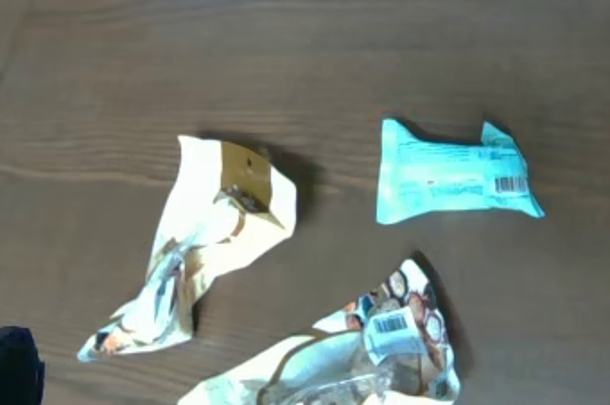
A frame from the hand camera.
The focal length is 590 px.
If the image were flipped top-to-bottom, would the barcode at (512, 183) lie to the left or right of the tan packet at (228, 210)?
Right.
To put a marker next to the tan packet at (228, 210) on the side nearest the barcode, should it go on the right or left of the tan packet at (228, 210) in the photo?
Right.
